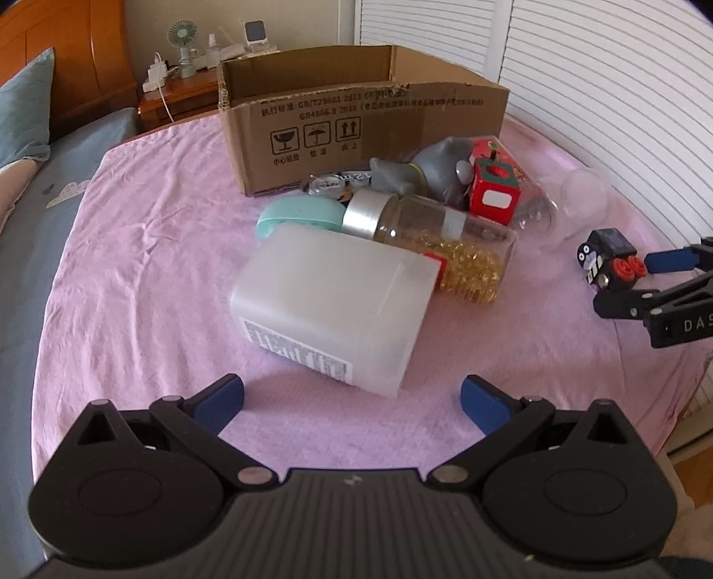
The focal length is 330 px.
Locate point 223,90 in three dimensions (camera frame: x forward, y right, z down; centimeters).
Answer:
(20.5, -10.0, -16.2)

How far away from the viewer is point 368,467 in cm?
12.7

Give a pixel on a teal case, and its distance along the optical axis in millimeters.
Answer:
(298, 214), 193 millimeters

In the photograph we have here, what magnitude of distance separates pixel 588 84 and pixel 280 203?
568 millimetres

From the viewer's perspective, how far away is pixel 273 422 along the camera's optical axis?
5.45 inches

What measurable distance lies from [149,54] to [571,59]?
1203 mm

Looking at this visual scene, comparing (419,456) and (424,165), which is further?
(424,165)

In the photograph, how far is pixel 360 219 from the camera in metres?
0.172

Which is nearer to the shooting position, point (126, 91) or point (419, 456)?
point (419, 456)

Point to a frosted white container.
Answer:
(329, 307)

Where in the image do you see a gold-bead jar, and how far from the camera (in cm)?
[445, 249], 16.0 cm

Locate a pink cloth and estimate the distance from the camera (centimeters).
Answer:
(133, 276), 19.1 centimeters

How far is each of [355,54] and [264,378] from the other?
443 millimetres

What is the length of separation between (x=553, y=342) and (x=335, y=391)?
12.4 centimetres

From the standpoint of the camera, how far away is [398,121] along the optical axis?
23.1 cm

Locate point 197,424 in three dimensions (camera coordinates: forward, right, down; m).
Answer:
(0.081, -0.043, 0.035)

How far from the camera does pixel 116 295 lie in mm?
181

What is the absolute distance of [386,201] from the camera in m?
0.171

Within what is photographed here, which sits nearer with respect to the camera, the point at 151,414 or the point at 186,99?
the point at 151,414

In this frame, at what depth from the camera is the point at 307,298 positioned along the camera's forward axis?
13.3 centimetres

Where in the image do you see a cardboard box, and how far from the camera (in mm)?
(356,129), 226 mm

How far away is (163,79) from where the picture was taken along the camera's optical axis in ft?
2.341
